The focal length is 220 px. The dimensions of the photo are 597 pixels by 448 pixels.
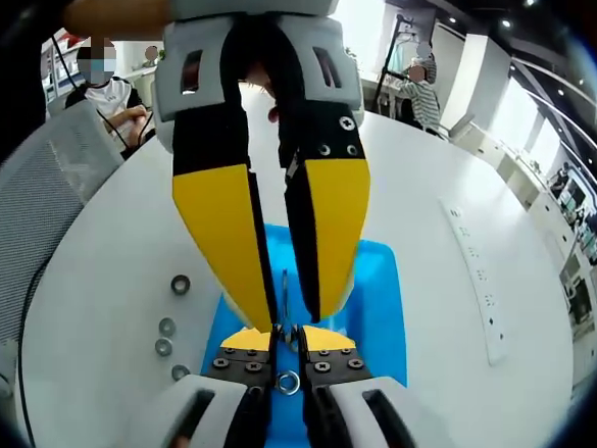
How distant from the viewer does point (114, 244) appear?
17.8 centimetres

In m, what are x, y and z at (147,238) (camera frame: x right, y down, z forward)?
(-0.164, 0.015, 0.194)

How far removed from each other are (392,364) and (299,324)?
0.263 ft

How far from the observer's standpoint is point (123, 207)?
21.6 centimetres

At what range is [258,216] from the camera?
0.058 m

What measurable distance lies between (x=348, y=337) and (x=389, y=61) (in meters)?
1.894

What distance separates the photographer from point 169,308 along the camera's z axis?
0.151m

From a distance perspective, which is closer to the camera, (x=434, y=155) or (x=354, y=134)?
(x=354, y=134)

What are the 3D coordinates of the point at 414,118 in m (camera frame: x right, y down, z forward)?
(1.145, -1.033, 1.712)

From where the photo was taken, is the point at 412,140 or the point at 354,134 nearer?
the point at 354,134

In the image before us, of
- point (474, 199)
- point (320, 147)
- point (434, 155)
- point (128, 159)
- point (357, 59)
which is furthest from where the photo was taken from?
point (357, 59)

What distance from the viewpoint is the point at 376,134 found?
0.489 m

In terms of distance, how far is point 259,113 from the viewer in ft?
1.540

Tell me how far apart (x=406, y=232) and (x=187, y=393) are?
0.282 metres

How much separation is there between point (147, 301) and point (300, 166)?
0.183 meters

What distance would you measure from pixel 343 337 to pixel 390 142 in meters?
0.499

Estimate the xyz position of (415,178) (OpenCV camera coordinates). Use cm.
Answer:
(22.9, -9.0, 37.0)

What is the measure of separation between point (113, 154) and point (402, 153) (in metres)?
0.594

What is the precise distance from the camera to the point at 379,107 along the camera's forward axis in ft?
6.226

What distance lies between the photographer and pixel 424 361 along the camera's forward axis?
5.78 inches

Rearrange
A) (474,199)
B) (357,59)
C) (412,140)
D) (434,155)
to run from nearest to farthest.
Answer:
(474,199) < (434,155) < (412,140) < (357,59)

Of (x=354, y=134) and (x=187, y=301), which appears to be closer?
(x=354, y=134)

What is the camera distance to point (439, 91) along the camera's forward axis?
9.042ft
